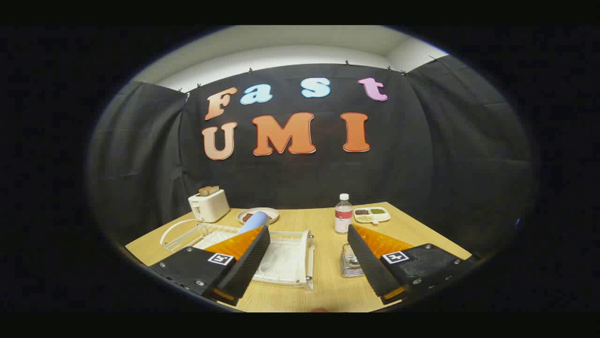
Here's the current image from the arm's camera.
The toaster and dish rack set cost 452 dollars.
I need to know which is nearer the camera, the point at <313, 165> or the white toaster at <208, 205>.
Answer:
the white toaster at <208, 205>
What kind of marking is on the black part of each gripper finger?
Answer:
A black-and-white square tag
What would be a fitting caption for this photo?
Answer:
A two-fingered gripper reaches over a wooden table with a toaster and a bottle, in front of a black curtain with colorful letters.
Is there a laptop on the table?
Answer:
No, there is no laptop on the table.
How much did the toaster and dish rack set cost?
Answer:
452 dollars
